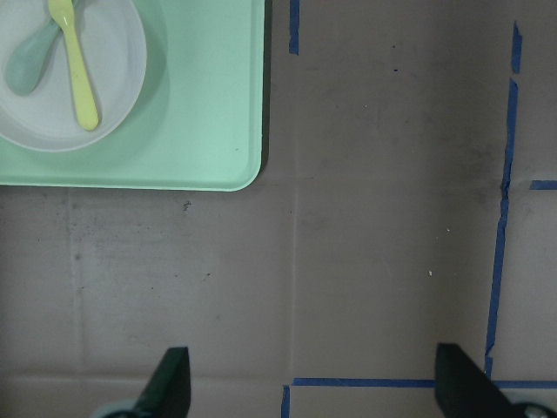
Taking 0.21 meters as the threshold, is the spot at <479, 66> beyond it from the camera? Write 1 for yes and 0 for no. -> 1
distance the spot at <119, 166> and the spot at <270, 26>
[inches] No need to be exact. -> Looks like 9 inches.
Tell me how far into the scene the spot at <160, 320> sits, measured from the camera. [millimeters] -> I'd say 465 millimeters.
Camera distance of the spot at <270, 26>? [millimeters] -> The depth is 421 millimeters.
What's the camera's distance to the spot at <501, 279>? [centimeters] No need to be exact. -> 45 centimeters from the camera.
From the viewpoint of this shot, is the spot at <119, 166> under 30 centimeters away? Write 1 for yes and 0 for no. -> 0
